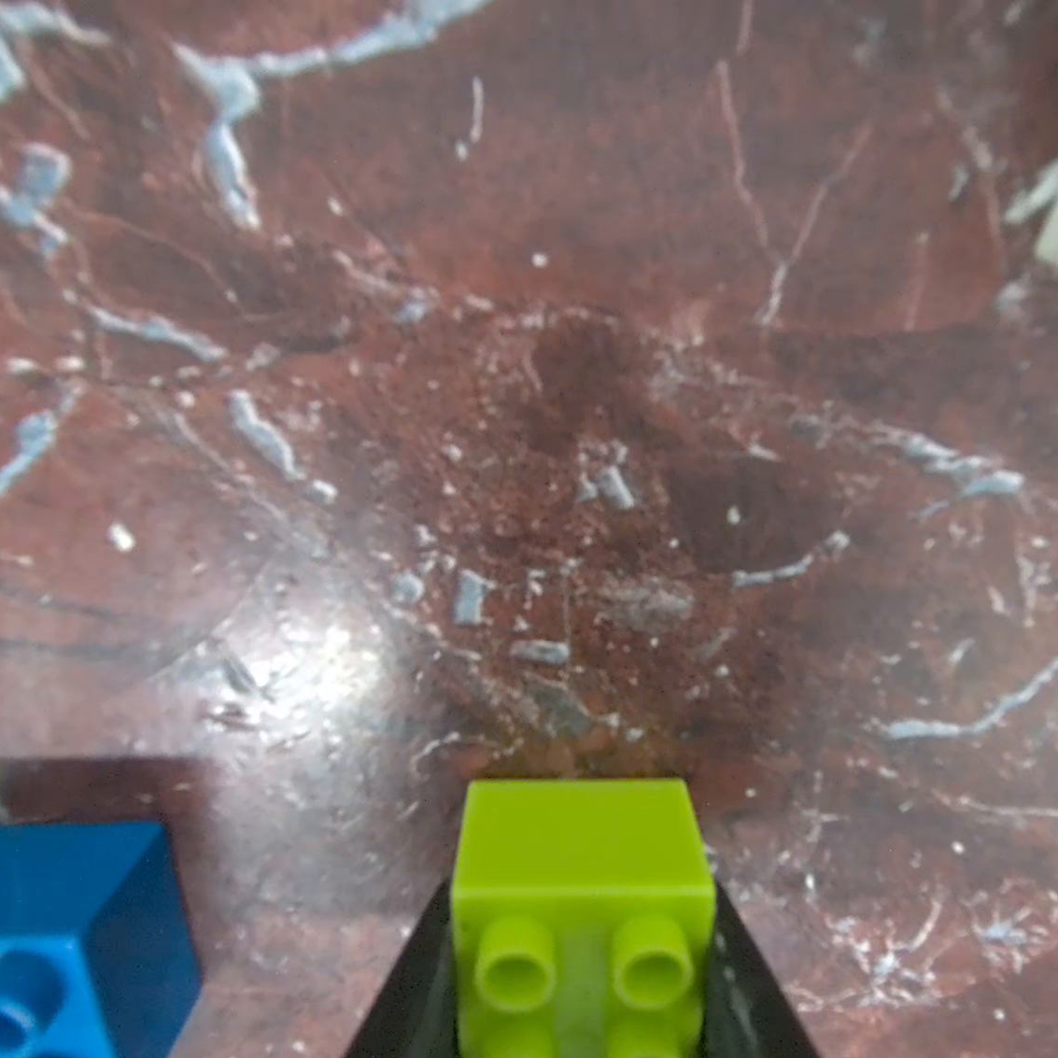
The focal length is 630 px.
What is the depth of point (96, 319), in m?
0.072
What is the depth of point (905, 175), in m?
0.071
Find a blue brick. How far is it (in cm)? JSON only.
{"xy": [7, 982], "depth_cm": 7.4}
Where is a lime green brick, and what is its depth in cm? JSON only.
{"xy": [580, 877], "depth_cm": 7.6}
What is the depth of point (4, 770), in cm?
9.0
